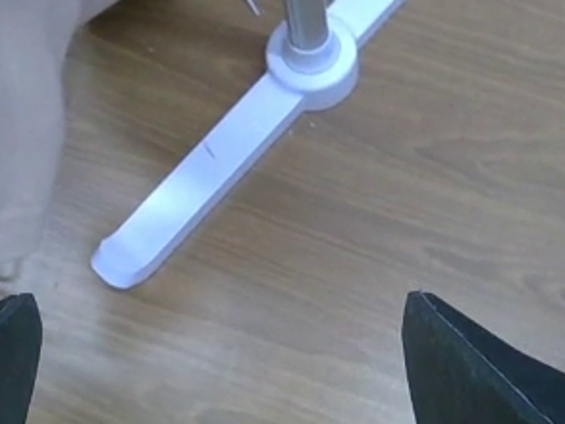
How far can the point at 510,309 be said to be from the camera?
0.445m

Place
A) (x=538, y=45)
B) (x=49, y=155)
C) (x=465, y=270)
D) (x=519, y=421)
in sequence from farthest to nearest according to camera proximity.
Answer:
(x=538, y=45), (x=465, y=270), (x=49, y=155), (x=519, y=421)

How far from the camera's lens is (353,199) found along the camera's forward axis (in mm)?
469

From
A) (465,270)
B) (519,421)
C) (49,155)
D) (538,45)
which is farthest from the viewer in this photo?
(538,45)

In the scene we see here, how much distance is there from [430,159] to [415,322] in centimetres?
34.5

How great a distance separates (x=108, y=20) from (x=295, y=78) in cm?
14.5

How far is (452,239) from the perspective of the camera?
0.458m

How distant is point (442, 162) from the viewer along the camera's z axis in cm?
47.2

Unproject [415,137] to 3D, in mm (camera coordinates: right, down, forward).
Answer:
(83, -46, 478)

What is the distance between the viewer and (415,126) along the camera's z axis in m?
0.480

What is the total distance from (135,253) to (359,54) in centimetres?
19.3

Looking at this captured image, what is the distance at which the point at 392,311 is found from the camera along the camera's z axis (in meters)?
0.448

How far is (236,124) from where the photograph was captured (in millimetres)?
466

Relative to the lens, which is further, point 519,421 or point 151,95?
point 151,95

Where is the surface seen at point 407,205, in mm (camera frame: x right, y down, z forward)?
(76, -4, 466)

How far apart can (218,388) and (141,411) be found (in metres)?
0.047

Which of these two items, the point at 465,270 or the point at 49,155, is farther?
the point at 465,270

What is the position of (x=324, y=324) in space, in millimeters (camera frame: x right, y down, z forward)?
(25, 66, 448)

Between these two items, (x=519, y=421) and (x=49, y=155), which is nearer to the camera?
(x=519, y=421)

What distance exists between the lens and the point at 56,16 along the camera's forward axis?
1.058ft

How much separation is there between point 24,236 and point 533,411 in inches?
11.63

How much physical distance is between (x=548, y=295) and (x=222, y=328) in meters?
0.191

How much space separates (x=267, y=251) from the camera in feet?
1.516
